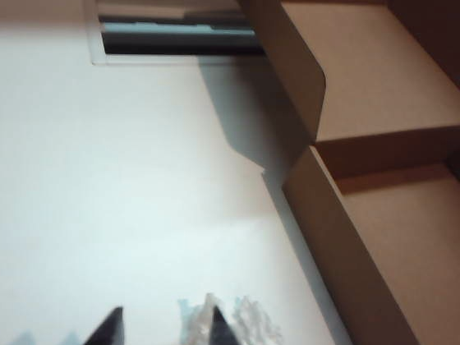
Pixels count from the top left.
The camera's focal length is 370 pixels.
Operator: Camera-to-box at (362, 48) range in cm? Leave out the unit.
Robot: 37.1
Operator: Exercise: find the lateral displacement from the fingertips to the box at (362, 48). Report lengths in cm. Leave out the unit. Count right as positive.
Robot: +16.3
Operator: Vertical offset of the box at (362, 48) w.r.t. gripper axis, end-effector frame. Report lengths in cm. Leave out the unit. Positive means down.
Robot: -0.7
